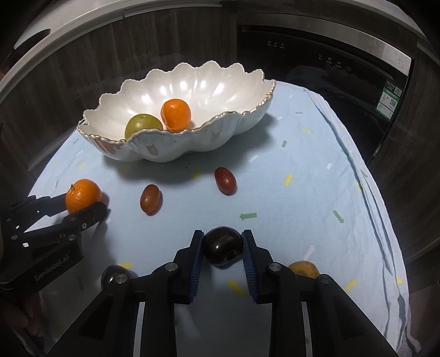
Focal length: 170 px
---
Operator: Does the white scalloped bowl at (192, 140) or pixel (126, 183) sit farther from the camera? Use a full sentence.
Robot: When the white scalloped bowl at (192, 140) and pixel (126, 183) are compared by camera distance, the farther is pixel (126, 183).
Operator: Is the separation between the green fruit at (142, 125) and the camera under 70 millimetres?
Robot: No
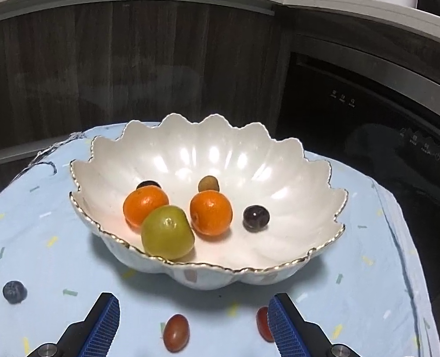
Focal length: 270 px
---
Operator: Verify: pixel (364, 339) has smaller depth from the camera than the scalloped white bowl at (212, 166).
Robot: Yes
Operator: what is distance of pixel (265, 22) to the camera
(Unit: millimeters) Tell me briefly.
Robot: Pixel (265, 22) is at a depth of 620 millimetres.
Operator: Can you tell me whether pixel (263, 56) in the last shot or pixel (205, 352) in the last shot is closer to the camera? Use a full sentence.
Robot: Out of pixel (263, 56) in the last shot and pixel (205, 352) in the last shot, closest to the camera is pixel (205, 352) in the last shot.
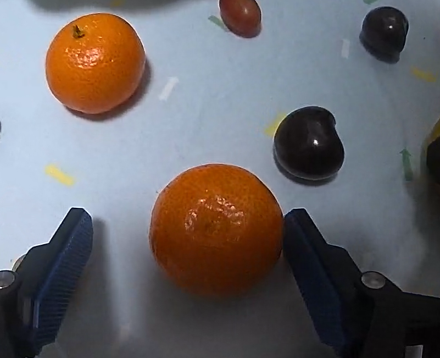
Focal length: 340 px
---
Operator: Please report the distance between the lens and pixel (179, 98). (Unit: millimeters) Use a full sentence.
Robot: The estimated depth of pixel (179, 98) from the camera is 151 millimetres.
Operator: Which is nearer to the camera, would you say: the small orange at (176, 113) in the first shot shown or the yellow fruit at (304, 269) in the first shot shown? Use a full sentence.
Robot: In the depth comparison of the small orange at (176, 113) in the first shot shown and the yellow fruit at (304, 269) in the first shot shown, the closer one is the yellow fruit.
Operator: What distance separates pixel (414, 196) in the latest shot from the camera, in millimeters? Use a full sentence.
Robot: The estimated depth of pixel (414, 196) in the latest shot from the camera is 134 millimetres.
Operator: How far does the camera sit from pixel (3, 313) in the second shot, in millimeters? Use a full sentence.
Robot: Pixel (3, 313) in the second shot has a depth from the camera of 153 millimetres.
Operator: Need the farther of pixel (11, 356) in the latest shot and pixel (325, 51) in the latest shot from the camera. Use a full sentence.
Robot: As for pixel (11, 356) in the latest shot and pixel (325, 51) in the latest shot, the farther away is pixel (325, 51) in the latest shot.
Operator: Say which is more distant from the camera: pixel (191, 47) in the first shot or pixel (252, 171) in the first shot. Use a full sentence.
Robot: Of pixel (191, 47) in the first shot and pixel (252, 171) in the first shot, the more remote from the camera is pixel (191, 47) in the first shot.
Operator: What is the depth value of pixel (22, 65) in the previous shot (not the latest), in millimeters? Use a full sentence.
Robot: From the lens, pixel (22, 65) in the previous shot (not the latest) is about 422 millimetres away.
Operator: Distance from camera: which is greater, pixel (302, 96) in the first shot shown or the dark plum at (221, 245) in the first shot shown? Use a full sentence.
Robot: As for pixel (302, 96) in the first shot shown and the dark plum at (221, 245) in the first shot shown, the farther away is pixel (302, 96) in the first shot shown.
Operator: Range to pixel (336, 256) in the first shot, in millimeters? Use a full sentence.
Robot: Pixel (336, 256) in the first shot sits 112 millimetres from the camera.
